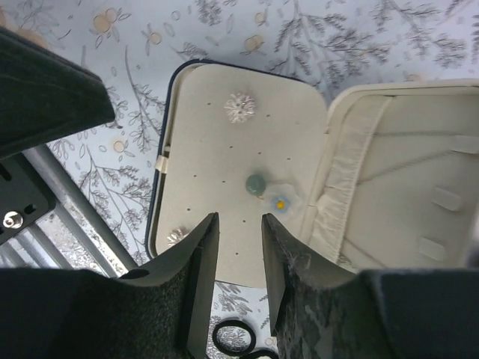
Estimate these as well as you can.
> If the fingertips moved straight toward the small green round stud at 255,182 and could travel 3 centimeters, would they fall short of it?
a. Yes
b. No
a
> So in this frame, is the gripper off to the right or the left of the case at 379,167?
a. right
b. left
b
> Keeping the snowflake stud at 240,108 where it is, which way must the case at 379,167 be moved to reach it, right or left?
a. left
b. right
a
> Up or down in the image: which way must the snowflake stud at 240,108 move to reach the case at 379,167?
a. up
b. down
b
